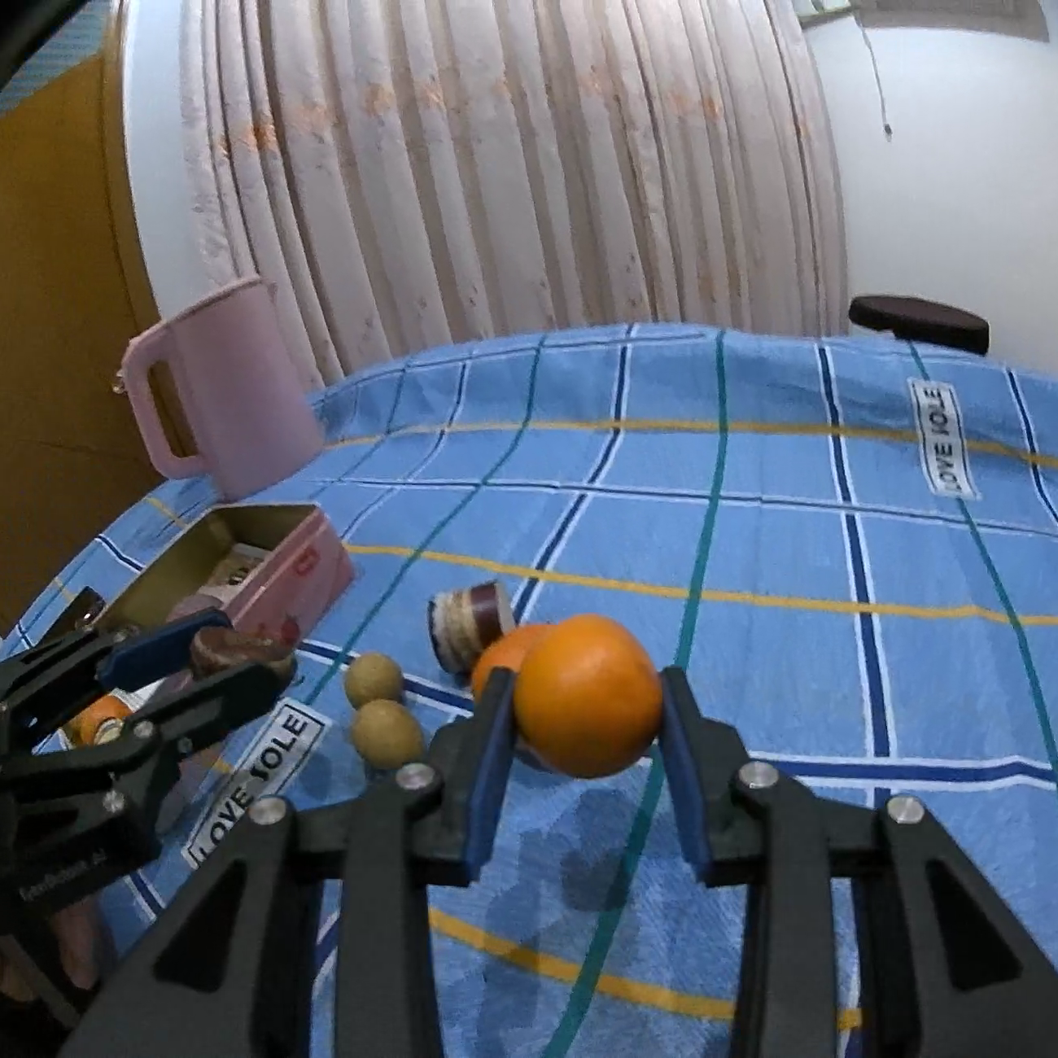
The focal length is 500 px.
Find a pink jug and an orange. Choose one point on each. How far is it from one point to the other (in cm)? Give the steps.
Pink jug: at (255, 427), depth ≈ 40.9 cm
Orange: at (590, 684), depth ≈ 10.0 cm
Difference across the image ≈ 36.2 cm
Depth difference = 40.9 - 10.0 = 30.9 cm
Straight-line distance = √(difference across the image² + depth difference²) = √(36.2² + 30.9²) = 47.6 cm
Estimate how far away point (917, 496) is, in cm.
24.3
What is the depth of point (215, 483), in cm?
42.7
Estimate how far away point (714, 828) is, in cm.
6.9
